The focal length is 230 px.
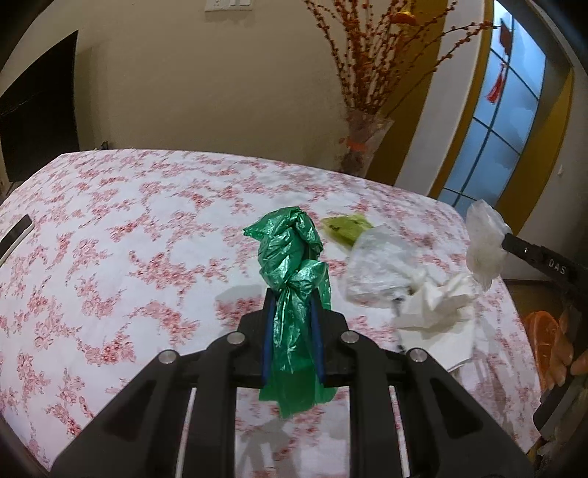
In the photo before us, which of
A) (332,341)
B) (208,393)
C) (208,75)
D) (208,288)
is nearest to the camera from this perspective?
(208,393)

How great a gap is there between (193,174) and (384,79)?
1.431 feet

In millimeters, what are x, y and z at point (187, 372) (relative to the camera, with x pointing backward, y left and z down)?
(-62, 36, 45)

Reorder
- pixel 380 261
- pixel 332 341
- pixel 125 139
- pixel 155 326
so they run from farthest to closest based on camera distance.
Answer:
pixel 125 139 > pixel 380 261 > pixel 155 326 > pixel 332 341

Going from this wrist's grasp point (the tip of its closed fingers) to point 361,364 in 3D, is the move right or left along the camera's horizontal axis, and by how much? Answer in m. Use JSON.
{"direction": "right", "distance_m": 0.022}

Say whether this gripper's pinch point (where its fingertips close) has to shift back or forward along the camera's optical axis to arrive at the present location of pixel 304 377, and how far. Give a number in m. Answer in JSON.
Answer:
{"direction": "back", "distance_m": 0.035}

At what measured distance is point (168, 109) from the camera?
0.672m

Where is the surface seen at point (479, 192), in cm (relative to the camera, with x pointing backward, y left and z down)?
(-118.6, -134.3, -34.2)

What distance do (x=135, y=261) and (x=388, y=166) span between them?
0.891 m

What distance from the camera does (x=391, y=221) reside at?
0.357 metres

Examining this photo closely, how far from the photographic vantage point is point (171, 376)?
0.053m

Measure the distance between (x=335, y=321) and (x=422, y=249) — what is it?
11.55 inches

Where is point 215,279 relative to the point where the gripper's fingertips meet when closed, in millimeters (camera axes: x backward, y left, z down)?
(-82, 76, 4)

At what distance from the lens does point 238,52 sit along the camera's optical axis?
55.5 cm

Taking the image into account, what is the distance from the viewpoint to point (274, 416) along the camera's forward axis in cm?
12.9

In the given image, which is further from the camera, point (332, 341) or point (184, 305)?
point (184, 305)

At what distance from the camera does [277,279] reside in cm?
11.5

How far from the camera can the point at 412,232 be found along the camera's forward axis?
1.133 ft

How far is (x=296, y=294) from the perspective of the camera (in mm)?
113

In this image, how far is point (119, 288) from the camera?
0.175m

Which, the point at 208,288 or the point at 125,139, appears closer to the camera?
the point at 208,288

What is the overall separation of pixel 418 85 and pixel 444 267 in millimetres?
703

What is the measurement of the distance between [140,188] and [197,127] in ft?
1.860

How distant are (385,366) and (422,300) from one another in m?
0.144

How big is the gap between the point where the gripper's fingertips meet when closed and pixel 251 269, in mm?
109

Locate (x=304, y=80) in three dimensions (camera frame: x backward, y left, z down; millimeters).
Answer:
(-637, -40, -549)

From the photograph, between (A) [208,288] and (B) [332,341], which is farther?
(A) [208,288]
